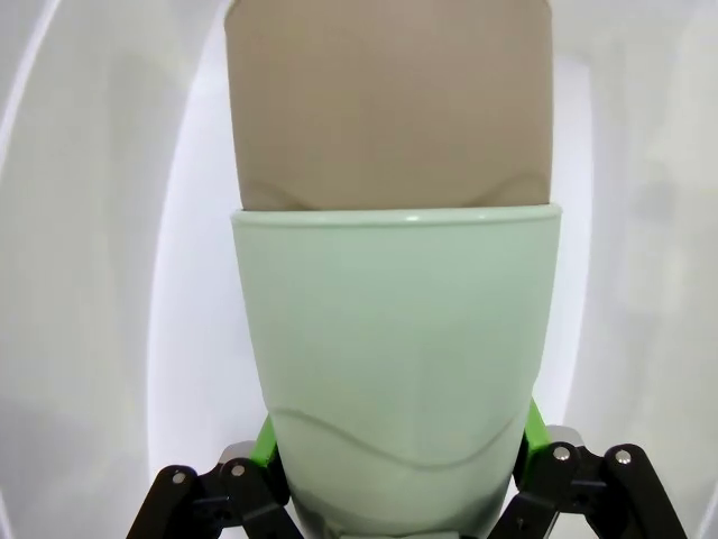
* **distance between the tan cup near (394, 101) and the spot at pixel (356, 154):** 10 millimetres
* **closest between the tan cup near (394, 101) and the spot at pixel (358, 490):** the tan cup near (394, 101)
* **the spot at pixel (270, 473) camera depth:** 98 millimetres
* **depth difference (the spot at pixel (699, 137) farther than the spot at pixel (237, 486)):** 118 millimetres
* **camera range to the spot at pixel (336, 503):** 86 millimetres
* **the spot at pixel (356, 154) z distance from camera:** 61 millimetres
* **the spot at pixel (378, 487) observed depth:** 80 millimetres
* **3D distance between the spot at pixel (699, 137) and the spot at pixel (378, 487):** 305 millimetres
